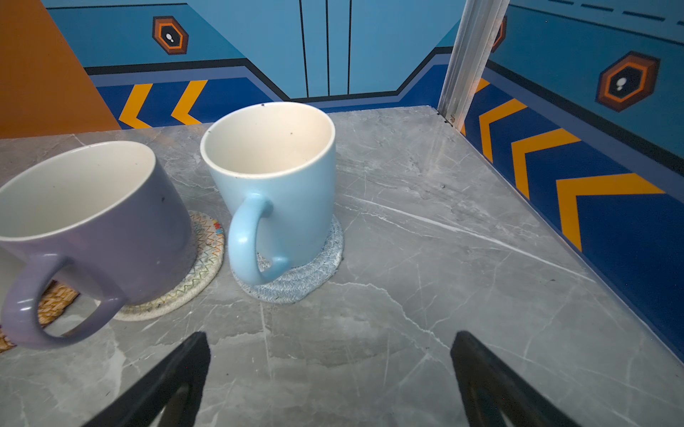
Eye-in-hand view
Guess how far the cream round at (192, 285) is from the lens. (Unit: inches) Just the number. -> 7.8
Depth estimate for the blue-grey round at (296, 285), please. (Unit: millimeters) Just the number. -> 196
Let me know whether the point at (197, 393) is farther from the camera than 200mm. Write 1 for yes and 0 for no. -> 0
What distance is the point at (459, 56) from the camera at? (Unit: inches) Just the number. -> 15.8
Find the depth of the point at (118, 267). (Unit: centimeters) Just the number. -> 15.0
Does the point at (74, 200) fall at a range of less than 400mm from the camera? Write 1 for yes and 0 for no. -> 1
